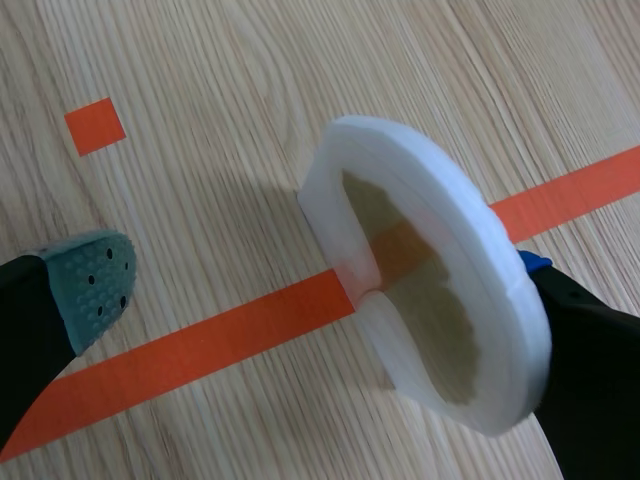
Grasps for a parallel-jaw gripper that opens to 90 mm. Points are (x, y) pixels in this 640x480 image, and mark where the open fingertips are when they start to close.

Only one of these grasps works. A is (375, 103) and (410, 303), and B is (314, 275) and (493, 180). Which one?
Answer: B

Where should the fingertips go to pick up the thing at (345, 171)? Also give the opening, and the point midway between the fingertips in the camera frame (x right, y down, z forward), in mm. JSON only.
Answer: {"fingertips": [[375, 383], [456, 137]], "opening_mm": 72, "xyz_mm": [25, 4, 106]}

